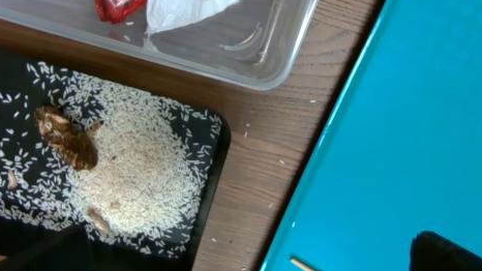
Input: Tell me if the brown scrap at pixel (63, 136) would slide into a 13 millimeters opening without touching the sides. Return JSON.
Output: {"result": false}
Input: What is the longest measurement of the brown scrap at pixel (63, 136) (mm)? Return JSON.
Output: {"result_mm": 73}
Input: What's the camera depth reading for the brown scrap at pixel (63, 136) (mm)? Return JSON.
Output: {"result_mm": 305}
